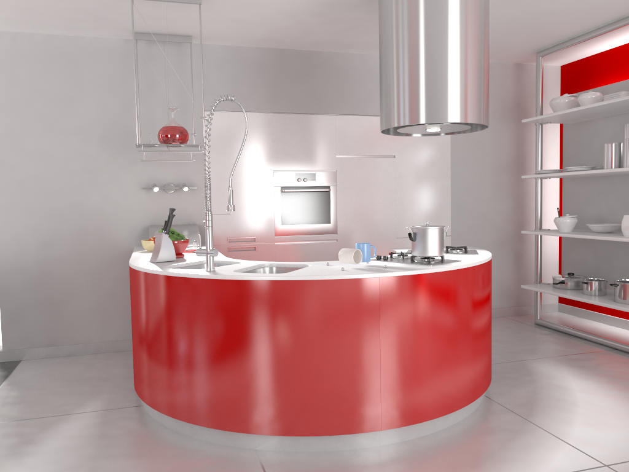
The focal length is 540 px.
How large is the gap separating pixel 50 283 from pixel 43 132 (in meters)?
1.21

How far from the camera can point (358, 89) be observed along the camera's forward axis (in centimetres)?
509

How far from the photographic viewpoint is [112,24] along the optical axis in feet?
13.5

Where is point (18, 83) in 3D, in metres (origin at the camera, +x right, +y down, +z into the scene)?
(-2.33, -1.20, 4.29)

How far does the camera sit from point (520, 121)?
561cm

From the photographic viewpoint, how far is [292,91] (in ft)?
16.1

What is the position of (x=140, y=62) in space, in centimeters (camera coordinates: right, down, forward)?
(-145, -144, 454)

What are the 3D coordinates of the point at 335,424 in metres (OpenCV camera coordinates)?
(0.10, 0.92, 2.65)

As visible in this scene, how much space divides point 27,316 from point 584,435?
13.3ft

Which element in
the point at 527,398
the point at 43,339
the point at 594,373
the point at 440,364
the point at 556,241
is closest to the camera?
the point at 440,364

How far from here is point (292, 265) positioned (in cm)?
311

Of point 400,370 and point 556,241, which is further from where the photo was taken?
point 556,241

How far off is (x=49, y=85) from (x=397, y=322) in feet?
11.3

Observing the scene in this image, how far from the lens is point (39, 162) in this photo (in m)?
4.36

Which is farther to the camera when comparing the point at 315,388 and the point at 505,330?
the point at 505,330

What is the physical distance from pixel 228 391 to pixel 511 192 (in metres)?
4.01

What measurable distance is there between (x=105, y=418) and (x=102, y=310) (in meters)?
1.57

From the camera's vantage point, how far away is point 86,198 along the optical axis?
4.48 metres

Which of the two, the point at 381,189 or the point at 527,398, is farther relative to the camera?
the point at 381,189

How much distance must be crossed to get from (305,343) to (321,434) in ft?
1.48

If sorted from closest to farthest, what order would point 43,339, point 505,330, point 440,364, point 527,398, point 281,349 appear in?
point 281,349 < point 440,364 < point 527,398 < point 43,339 < point 505,330

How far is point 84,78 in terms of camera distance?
174 inches

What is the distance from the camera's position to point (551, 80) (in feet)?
18.7
